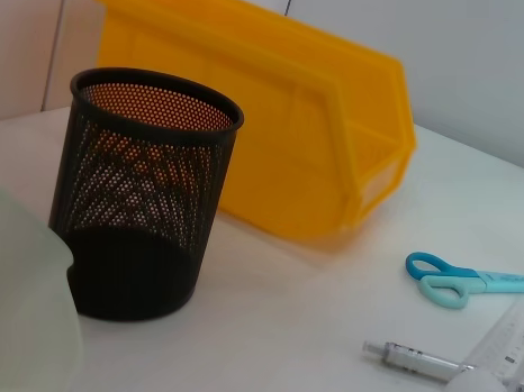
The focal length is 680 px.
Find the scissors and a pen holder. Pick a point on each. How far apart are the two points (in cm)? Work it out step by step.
Scissors: at (468, 282), depth ≈ 46.4 cm
Pen holder: at (151, 134), depth ≈ 30.0 cm
Difference in the image plane ≈ 19.5 cm
Depth difference = 46.4 - 30.0 = 16.4 cm
Distance = √(difference in the image plane² + depth difference²) = √(19.5² + 16.4²) = 25.5 cm
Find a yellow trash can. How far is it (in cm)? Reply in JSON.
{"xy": [326, 145], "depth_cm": 41.7}
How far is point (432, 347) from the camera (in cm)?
39.0
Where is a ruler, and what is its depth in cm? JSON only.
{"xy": [508, 352], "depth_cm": 39.7}
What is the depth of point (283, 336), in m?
0.36
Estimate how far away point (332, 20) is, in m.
0.87
